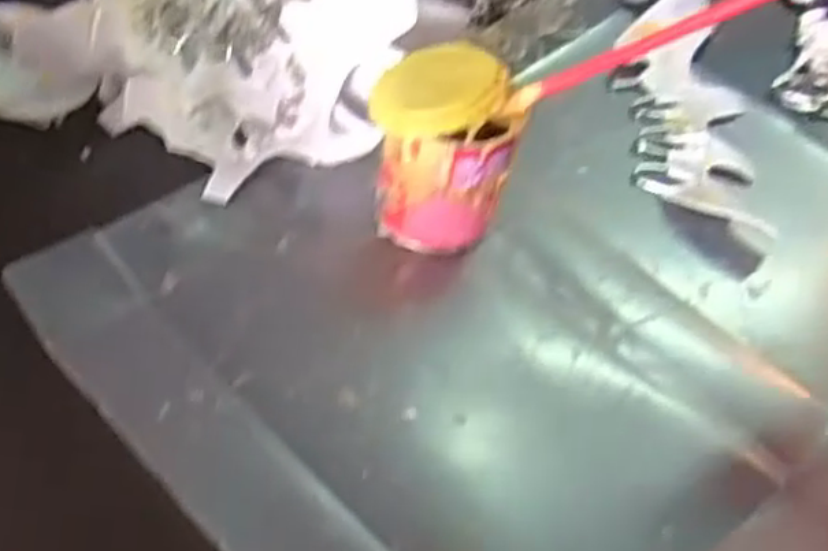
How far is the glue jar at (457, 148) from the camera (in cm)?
48.0
